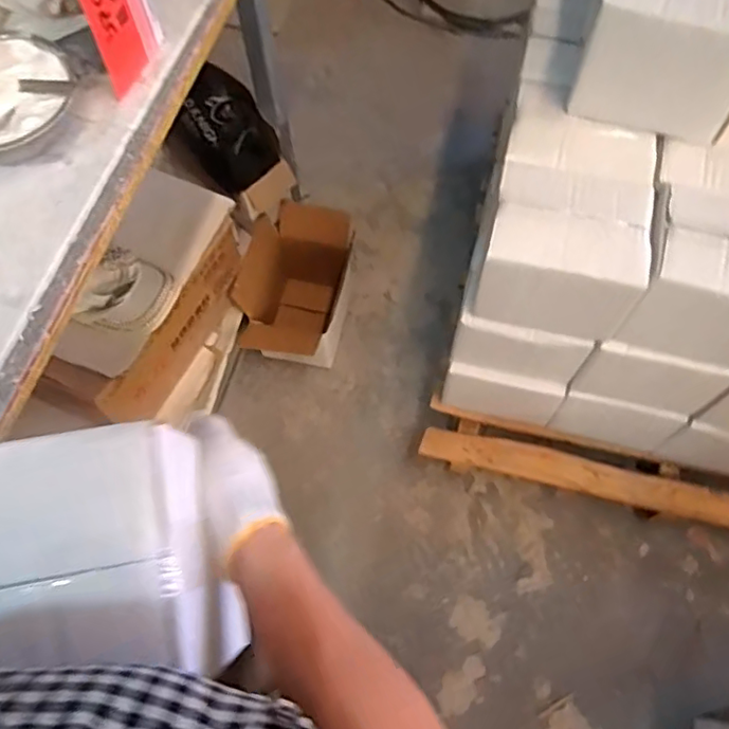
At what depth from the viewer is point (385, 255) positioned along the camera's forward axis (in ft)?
5.361

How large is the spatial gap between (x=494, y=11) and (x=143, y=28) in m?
1.600

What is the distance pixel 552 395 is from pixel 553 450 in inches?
7.09

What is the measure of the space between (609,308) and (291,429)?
0.775 meters

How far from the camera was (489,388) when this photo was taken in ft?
3.931

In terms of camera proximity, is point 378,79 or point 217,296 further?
point 378,79

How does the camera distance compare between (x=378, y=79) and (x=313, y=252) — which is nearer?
(x=313, y=252)

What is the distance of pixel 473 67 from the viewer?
6.121 feet

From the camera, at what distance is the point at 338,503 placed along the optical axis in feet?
4.411

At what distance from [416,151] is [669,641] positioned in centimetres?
139.8

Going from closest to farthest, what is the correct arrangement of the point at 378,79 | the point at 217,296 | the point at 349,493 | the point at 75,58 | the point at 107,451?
the point at 107,451, the point at 75,58, the point at 217,296, the point at 349,493, the point at 378,79

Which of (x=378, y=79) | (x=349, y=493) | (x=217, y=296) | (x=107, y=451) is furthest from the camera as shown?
(x=378, y=79)

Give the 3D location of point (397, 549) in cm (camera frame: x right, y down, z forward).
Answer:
(7.2, 39.5, 129.3)

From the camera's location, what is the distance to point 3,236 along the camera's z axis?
646mm

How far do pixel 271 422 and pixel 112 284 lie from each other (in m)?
0.498

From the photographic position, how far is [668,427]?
113.4cm

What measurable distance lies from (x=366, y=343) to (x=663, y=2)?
0.888m

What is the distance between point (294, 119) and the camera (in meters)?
1.849

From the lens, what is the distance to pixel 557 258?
2.742 ft

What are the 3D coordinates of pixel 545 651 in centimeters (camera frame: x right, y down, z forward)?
(36.9, 58.3, 121.1)

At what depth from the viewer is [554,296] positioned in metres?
0.897

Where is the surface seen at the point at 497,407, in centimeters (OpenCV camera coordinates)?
(27.3, 9.0, 123.8)

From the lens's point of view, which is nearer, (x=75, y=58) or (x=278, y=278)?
(x=75, y=58)
